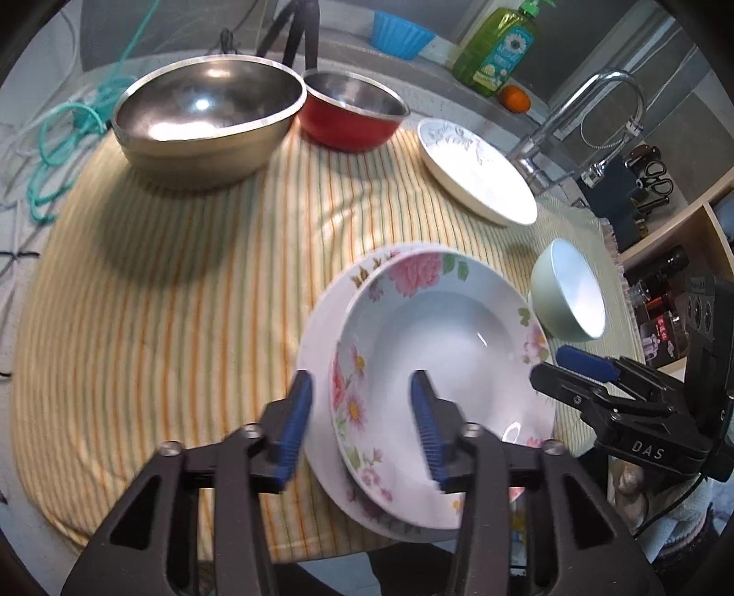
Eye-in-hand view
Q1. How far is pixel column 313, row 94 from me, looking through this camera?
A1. ~18.0 centimeters

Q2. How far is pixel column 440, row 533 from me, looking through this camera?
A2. ~11.4 centimeters

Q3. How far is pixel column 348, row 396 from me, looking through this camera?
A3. ~13.0 centimeters

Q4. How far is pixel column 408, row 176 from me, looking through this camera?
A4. ~26.1 centimeters

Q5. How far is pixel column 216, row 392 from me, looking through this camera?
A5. ~13.6 centimeters

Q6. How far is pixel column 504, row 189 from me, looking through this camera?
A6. ~32.5 centimeters

